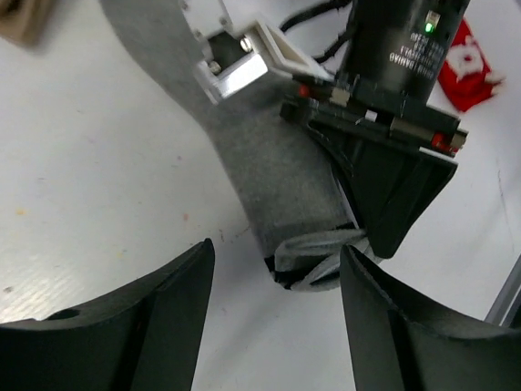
How much does the wrist need to advance for the fingertips to be even with the red sock @ <468, 81>? Measure in inches.
Roughly 10.1 inches ahead of the tips.
How far laterally do the gripper fingers have to travel to be aligned with the red sock @ <468, 81>? Measure in inches.
About 7.4 inches right.
